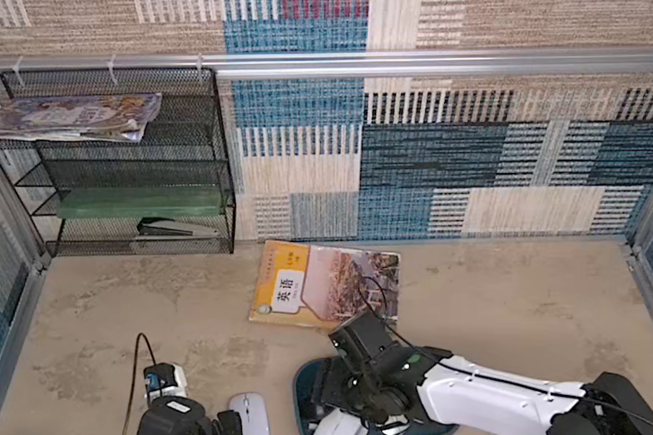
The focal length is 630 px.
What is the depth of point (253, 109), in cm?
103.4
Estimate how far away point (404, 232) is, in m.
1.254
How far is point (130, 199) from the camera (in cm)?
113.1
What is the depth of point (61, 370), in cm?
105.5
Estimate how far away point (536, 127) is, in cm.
108.0
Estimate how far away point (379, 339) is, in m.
0.760
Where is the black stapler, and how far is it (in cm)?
(149, 226), 111.4 cm
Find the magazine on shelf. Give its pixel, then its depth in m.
(122, 116), 0.887 m
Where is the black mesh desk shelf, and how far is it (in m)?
(96, 160), 1.107 m
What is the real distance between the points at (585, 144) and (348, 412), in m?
0.654
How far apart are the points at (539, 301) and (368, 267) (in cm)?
31.5
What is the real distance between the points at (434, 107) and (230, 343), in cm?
52.2
